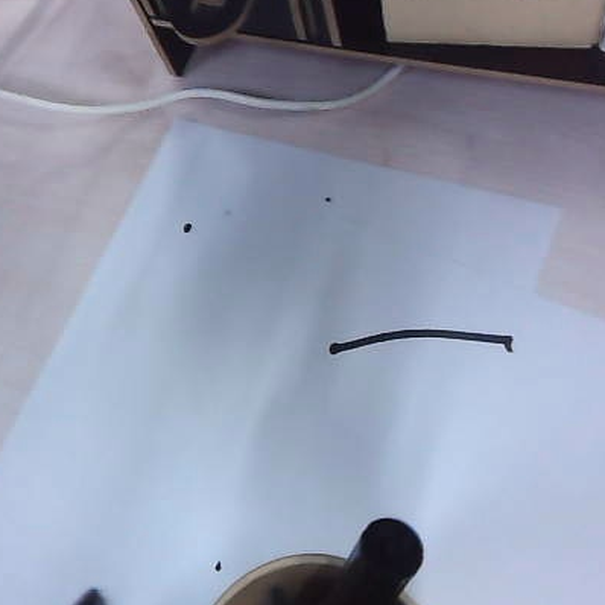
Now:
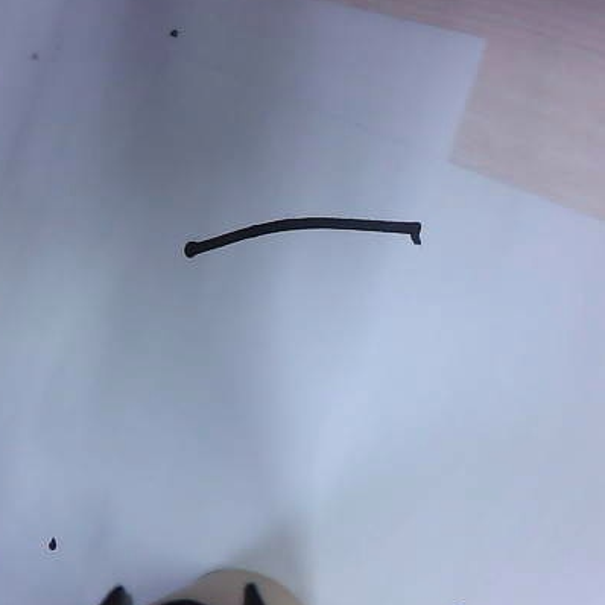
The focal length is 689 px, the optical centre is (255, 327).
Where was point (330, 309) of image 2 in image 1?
[440, 397]
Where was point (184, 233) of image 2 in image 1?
[329, 337]
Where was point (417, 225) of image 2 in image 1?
[509, 338]
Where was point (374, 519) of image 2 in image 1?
[475, 562]
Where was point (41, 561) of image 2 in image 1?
[209, 579]
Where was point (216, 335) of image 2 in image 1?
[351, 412]
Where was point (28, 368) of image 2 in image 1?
[208, 430]
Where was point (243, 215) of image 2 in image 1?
[375, 325]
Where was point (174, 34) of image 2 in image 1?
[327, 200]
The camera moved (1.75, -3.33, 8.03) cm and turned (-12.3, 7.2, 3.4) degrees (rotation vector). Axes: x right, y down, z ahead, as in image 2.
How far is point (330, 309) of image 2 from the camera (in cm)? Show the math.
Match in image 1: (440, 397)
Lens distortion: small
With the camera's turn undone = (440, 397) rotated by (12.3, -7.2, -3.4) degrees = (349, 240)
Parallax in y = 240 - 309 = -69 px
Pixels from centre = 240 - 327 = -87 px
Depth = (focal length * move down - pixels from centre * move ahead) / parallax = (689 * (-3.33) - (-87) * 8.03) / (-69) = (-2294.37 - (-698.61)) / (-69) = -1595.76 / (-69) = 23.1 cm
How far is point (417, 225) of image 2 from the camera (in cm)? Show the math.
Match in image 1: (509, 338)
Lens distortion: small
With the camera's turn undone = (509, 338) rotated by (12.3, -7.2, -3.4) degrees = (414, 178)
Parallax in y = 178 - 225 = -47 px
Pixels from centre = 178 - 327 = -149 px
Depth = (focal length * move down - pixels from centre * move ahead) / parallax = (689 * (-3.33) - (-149) * 8.03) / (-47) = (-2294.37 - (-1196.47)) / (-47) = -1097.9 / (-47) = 23.4 cm
